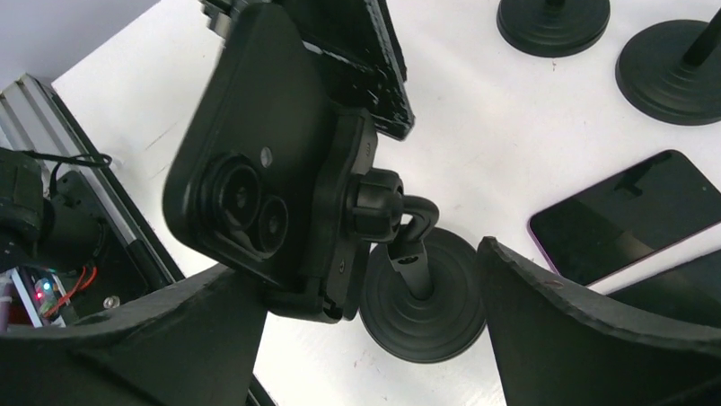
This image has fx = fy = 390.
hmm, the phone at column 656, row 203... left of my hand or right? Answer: Right, judging by the image.
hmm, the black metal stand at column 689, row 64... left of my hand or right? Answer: Right, judging by the image.
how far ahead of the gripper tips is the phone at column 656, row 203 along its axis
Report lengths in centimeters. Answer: I'd say 11.9 cm.
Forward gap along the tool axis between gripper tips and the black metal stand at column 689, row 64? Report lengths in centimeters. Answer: 23.7 cm.
